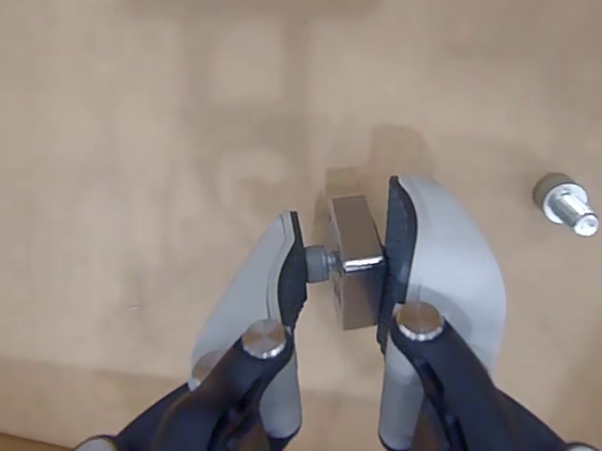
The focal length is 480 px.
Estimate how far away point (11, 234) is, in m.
0.142
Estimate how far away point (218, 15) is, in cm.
11.8
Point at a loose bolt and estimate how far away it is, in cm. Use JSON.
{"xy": [565, 204], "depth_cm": 12.8}
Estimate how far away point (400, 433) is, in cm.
9.1
